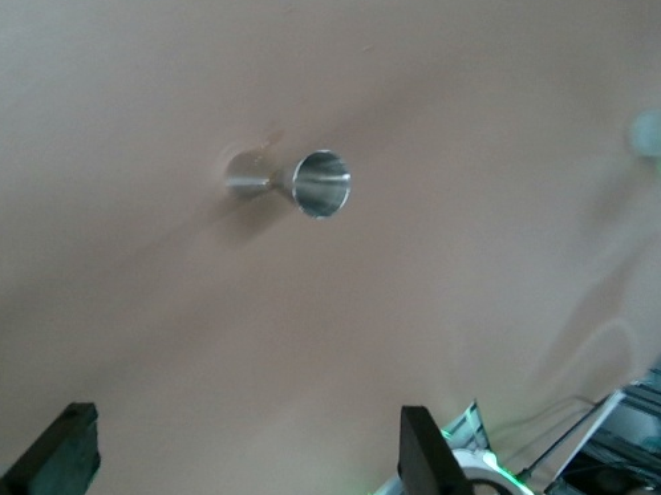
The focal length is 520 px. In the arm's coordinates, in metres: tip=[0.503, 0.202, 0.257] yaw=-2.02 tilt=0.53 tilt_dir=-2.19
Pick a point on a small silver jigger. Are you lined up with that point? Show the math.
Small silver jigger: at (315, 183)
Going straight down, the gripper lands at: (93, 252)
Error right in the image ≈ 0.152 m
Error up in the image ≈ 0.048 m
Image right, in the arm's axes = (cos(yaw), sin(yaw)) = (cos(-2.02), sin(-2.02)) = (-0.434, -0.901)
Image up, in the arm's axes = (-sin(yaw), cos(yaw)) = (0.901, -0.434)
Move = error right × image right + error up × image up = 0.152 × (-0.434, -0.901) + 0.048 × (0.901, -0.434) = (-0.023, -0.158) m
Goal = tip + move = (0.503, 0.202) + (-0.023, -0.158) = (0.480, 0.044) m
Distance to move = √((-0.023)² + (-0.158)²) = 0.160 m
Lined up (within 0.02 m)? 0.160 ≥ 0.02, so no
